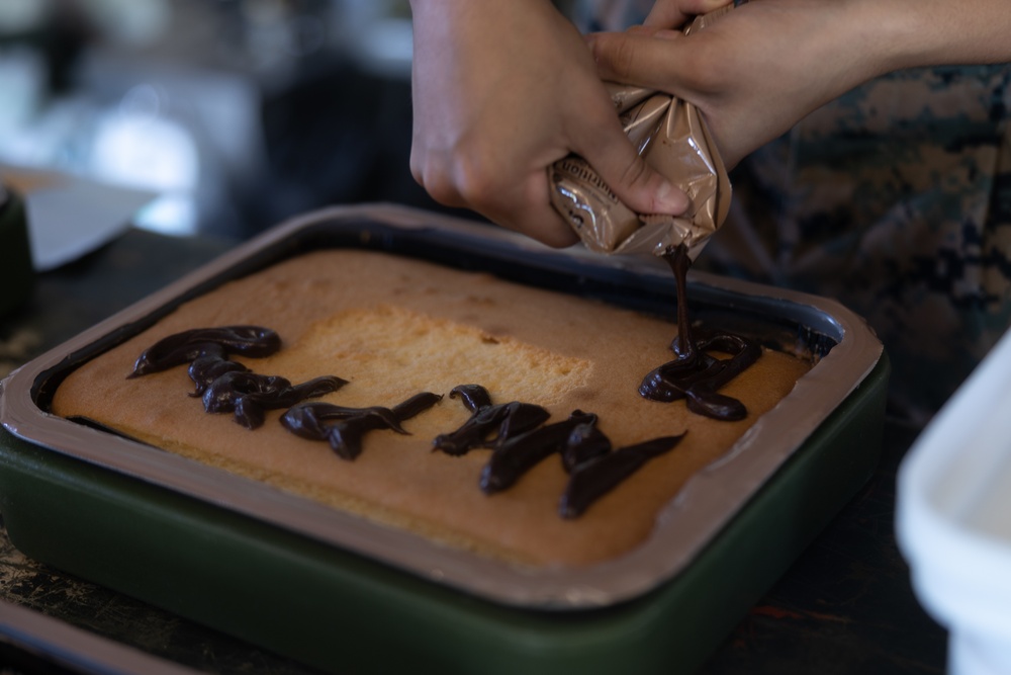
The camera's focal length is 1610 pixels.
### The squeezed plastic wrapper — how wide is it in reality?
0.071 m.

### what depth is the golden brown cake at
0.716 m.

### distance from the squeezed plastic wrapper located at [663, 153] to the golden brown cake located at [437, 356]?
0.135 m.

### What is the length of the golden brown cake at its widest or tallest, whichever is longer?
0.298 m.

### Along the viewing direction, how far away is the squeezed plastic wrapper?
0.685 m.

